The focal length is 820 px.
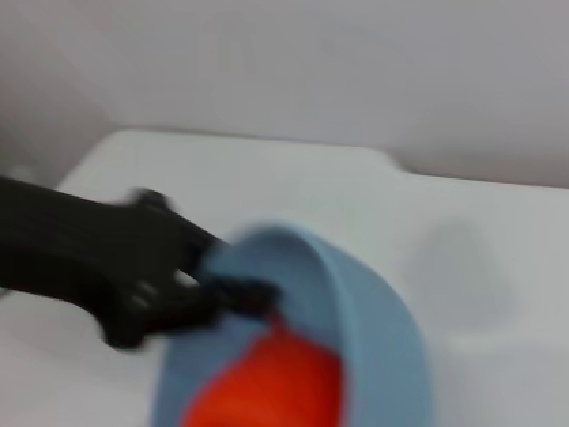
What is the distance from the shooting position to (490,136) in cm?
56.6

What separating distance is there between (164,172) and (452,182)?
0.321 m

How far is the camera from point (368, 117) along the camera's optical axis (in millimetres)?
628

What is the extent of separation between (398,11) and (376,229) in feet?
0.501

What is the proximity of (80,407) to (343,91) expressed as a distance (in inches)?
11.91

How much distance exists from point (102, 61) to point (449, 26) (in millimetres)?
398

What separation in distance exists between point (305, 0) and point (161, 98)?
25.6 centimetres

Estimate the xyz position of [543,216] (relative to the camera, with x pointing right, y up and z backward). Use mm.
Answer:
(164, -2, -515)

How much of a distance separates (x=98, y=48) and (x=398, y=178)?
13.09 inches

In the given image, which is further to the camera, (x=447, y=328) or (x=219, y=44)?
(x=219, y=44)

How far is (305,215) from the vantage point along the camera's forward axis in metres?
0.640

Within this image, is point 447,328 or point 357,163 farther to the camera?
point 357,163

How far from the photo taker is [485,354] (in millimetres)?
462

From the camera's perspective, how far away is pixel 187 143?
32.07 inches

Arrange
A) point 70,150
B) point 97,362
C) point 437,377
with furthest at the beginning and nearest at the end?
point 70,150
point 97,362
point 437,377

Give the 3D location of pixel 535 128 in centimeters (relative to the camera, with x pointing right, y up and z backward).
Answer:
(16.5, 5.6, -53.6)

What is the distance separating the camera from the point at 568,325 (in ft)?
1.471

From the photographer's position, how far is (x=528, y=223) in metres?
0.517

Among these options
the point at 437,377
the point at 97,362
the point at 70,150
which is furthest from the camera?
the point at 70,150

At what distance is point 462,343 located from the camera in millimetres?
475

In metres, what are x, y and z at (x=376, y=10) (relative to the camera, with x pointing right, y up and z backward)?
(0.060, 0.132, -0.537)

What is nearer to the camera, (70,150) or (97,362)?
(97,362)

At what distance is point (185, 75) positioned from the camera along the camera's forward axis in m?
0.732
